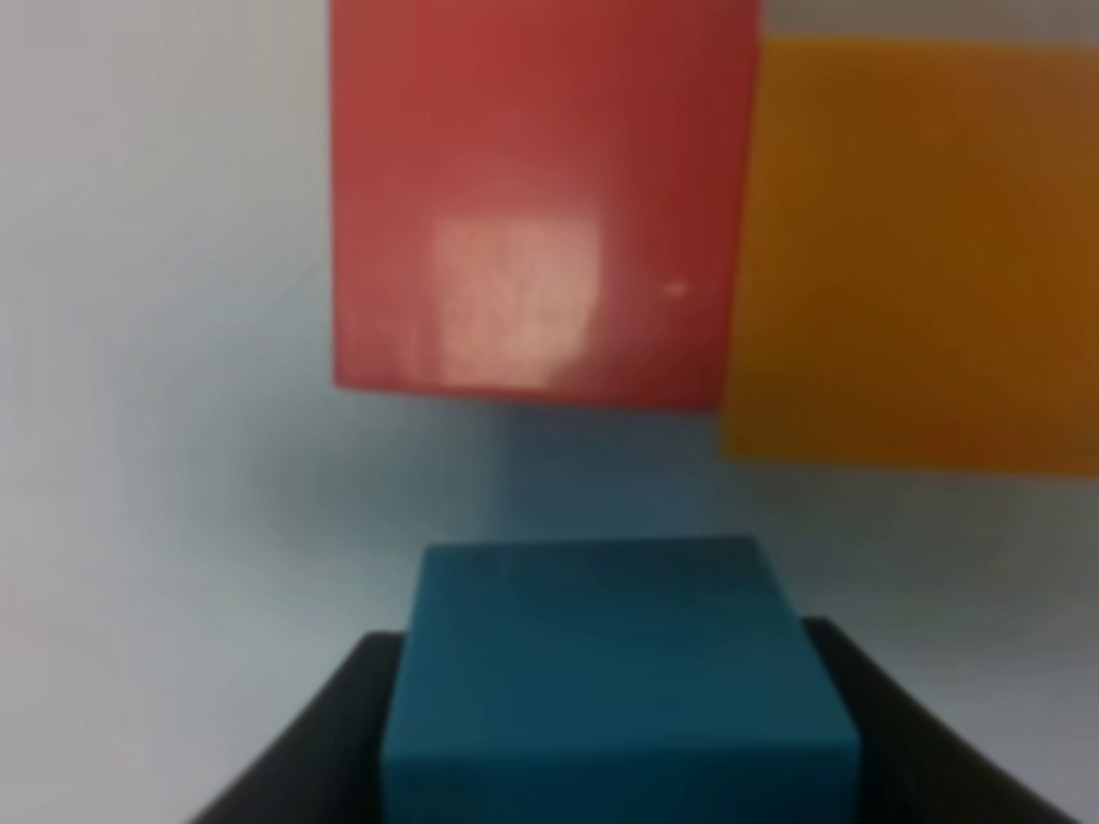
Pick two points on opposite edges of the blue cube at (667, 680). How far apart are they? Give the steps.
Real size ≈ 4.1 cm
Endpoints: (395, 680), (831, 680)
Size in the image = 831 − 395 = 436 px
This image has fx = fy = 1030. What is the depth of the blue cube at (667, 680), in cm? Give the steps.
Distance = focal length × real size / size in the image = 1030 × 4.1 / 436 = 9.7 cm
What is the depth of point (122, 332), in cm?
15.8
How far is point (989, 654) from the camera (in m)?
0.150
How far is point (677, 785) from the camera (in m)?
0.090
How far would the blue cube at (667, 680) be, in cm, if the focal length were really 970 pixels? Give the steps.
Distance = focal length × real size / size in the image = 970 × 4.1 / 436 = 9.1 cm
